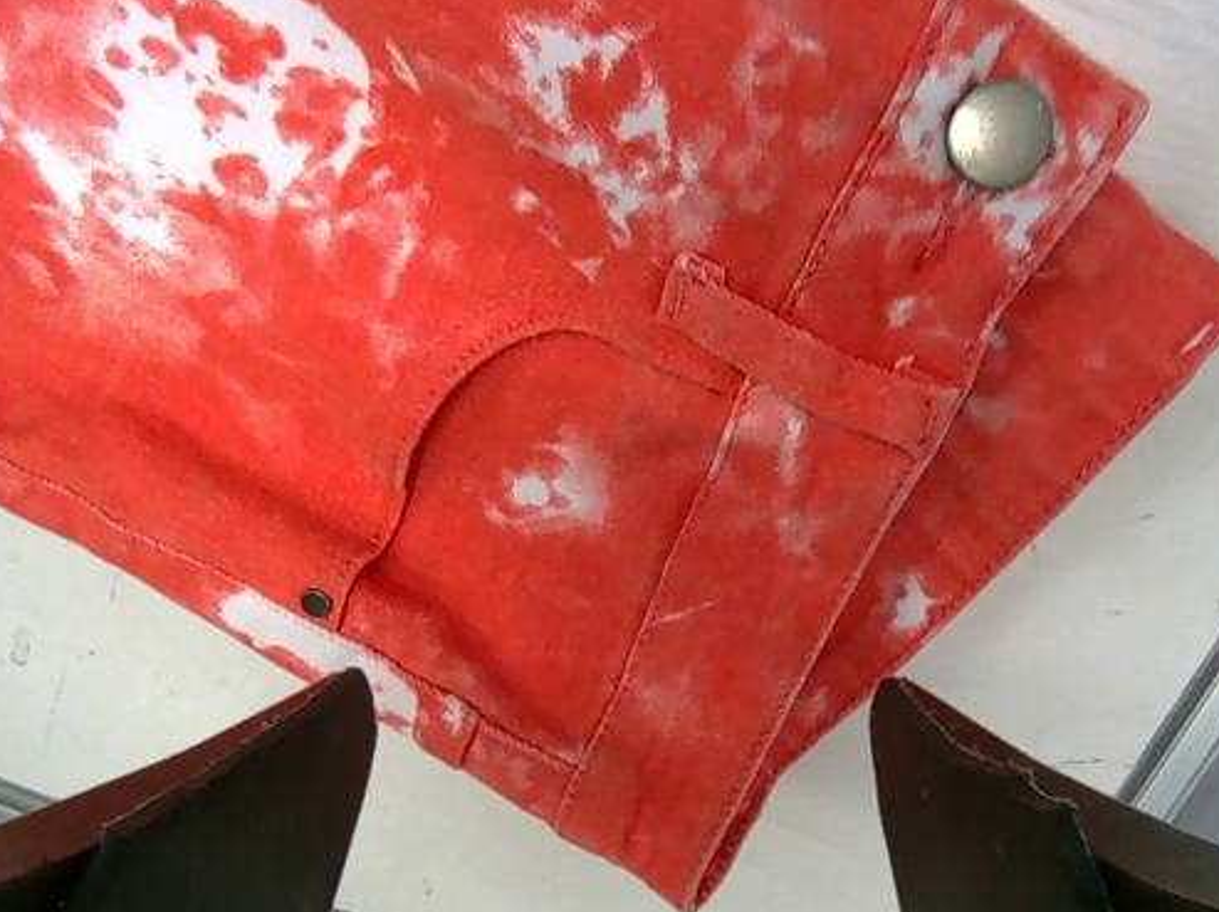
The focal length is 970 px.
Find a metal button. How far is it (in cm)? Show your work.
Location: (1000, 132)
Edge pixels: (962, 95), (1037, 170)
Size in the image = sqrt((1037 - 962)**2 + (170 - 95)**2) = 106 px
Actual size ~ 1.8 cm
Depth = focal length * actual size / size in the image = 970 * 1.8 / 106 = 16.5 cm
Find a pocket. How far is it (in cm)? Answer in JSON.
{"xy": [540, 515], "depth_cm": 22.4}
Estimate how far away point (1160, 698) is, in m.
0.24
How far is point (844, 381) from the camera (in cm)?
18.3
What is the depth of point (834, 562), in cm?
20.0
